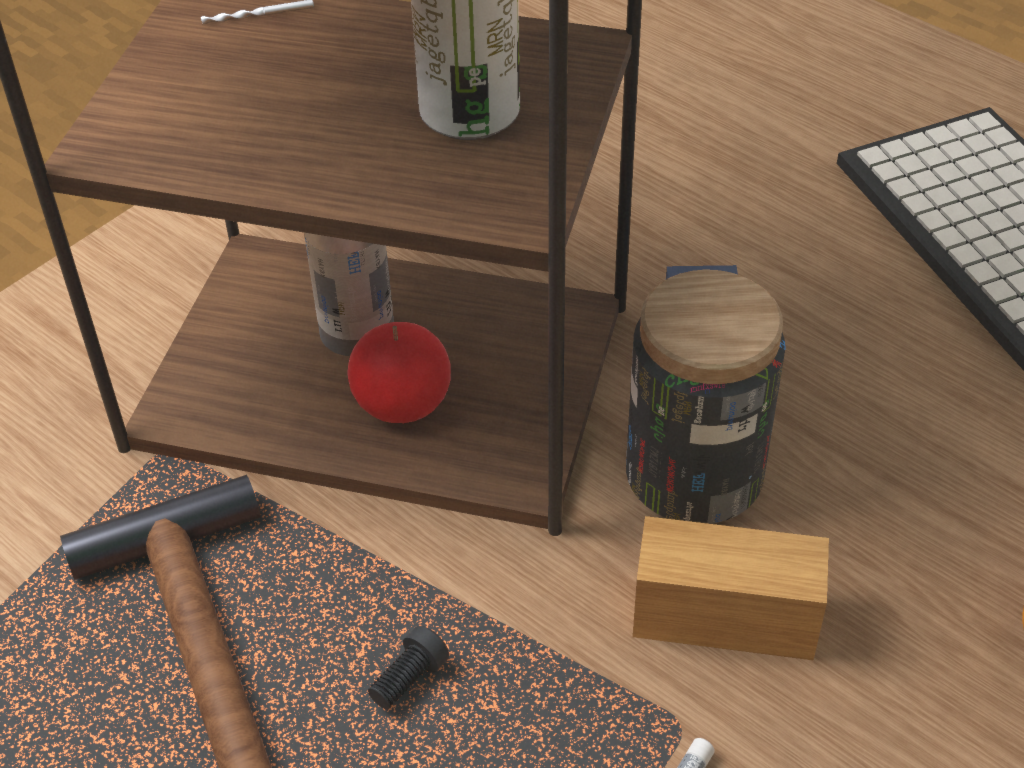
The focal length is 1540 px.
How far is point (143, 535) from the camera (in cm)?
87.4
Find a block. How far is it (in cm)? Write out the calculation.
Pixel: (731, 588)
Opposite edges: (637, 576), (826, 599)
Span in pixels = sqrt((826 - 637)**2 + (599 - 576)**2) = 190 px
Physical span ~ 9.9 cm
Distance from the camera = focal length * physical span / span in pixels = 1540 * 9.9 / 190 = 80.2 cm
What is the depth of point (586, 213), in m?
1.089
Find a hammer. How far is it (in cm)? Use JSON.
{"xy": [186, 600], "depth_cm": 84.0}
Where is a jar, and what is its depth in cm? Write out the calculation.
Pixel: (703, 395)
Opposite edges: (630, 387), (775, 404)
Span in pixels = sqrt((775 - 630)**2 + (404 - 387)**2) = 146 px
Physical span ~ 7.9 cm
Distance from the camera = focal length * physical span / span in pixels = 1540 * 7.9 / 146 = 83.3 cm
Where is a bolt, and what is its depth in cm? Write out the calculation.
Pixel: (409, 666)
Opposite edges: (374, 701), (439, 636)
Span in pixels = sqrt((439 - 374)**2 + (701 - 636)**2) = 92 px
Physical span ~ 4.8 cm
Distance from the camera = focal length * physical span / span in pixels = 1540 * 4.8 / 92 = 80.3 cm
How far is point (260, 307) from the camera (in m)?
1.013
